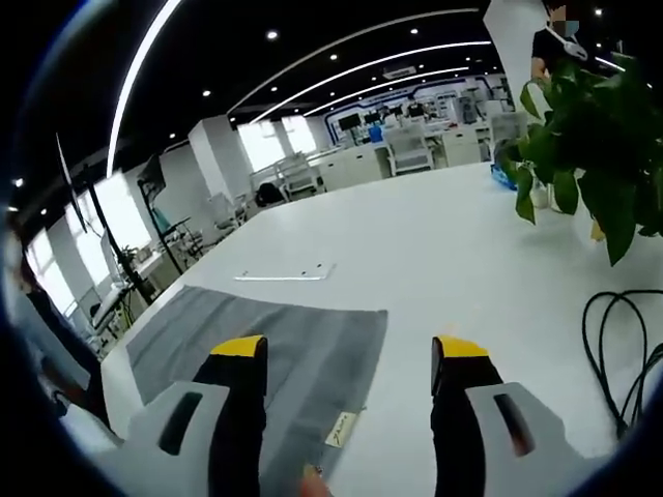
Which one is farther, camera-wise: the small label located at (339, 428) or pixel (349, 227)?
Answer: Pixel (349, 227).
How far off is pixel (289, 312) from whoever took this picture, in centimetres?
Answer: 33.9 cm.
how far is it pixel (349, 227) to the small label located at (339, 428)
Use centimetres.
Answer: 46.3 cm.
